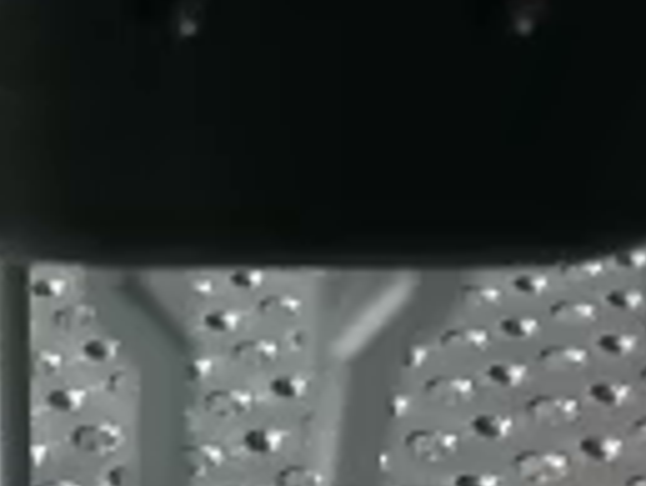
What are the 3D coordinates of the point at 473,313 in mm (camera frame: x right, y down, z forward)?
(32, 15, 337)

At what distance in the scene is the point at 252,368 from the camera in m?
0.310

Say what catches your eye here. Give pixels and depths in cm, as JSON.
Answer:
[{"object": "thin post", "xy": [2, 388], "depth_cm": 22.8}]

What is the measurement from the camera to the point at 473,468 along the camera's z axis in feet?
0.937

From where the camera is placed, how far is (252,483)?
10.84 inches

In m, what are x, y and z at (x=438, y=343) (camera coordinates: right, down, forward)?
(0.024, 0.021, 0.324)

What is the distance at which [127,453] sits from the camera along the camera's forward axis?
0.915 ft

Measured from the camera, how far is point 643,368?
1.058 ft

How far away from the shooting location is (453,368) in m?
0.317

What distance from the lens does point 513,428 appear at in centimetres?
30.0

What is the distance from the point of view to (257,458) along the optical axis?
282 mm
